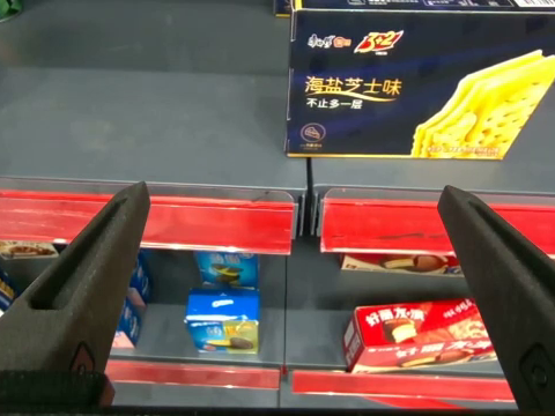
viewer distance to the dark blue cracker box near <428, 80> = 23 centimetres
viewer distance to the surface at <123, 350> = 58 centimetres
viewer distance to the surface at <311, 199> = 26 centimetres
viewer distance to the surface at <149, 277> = 65 centimetres
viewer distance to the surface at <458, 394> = 57 centimetres
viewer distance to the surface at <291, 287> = 65 centimetres
